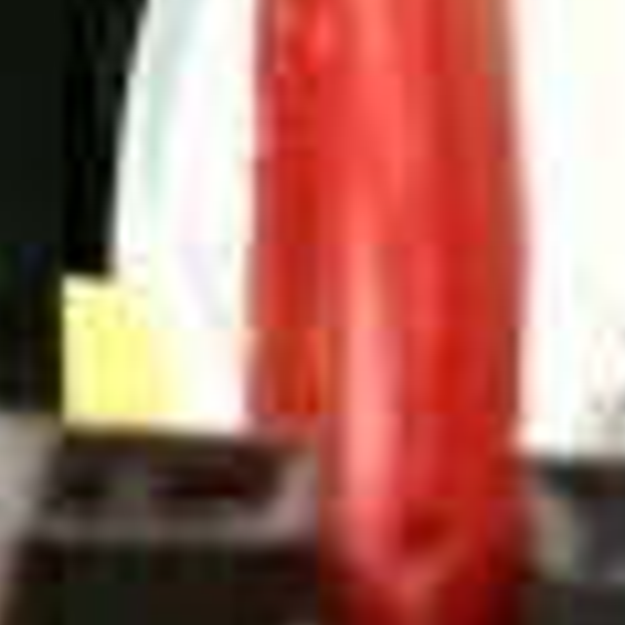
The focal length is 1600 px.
Relative to the spot at 153,185, how far back does the spot at 15,90 sit?
1. 31.9 centimetres
2. 69.0 centimetres
3. 14.8 centimetres
4. 148.9 centimetres
=> 1
In this image, is the spot at 132,248 over 20 centimetres away from the camera?
1. Yes
2. No
=> 1
If I drew a straight line from the spot at 153,185 to the spot at 132,248, how long would it be?
1. 1.6 centimetres
2. 3.1 centimetres
=> 1
camera-to-spot at 15,376 minus camera-to-spot at 587,333?
1. 87.0 centimetres
2. 147.9 centimetres
3. 51.1 centimetres
4. 251.6 centimetres
=> 3
does the camera sit more than 100 centimetres from the spot at 15,301
1. Yes
2. No
=> 2
Tell me how far into the scene the spot at 153,206 sits, measured from the camera.
1. 51.3 centimetres
2. 34.9 centimetres
=> 2
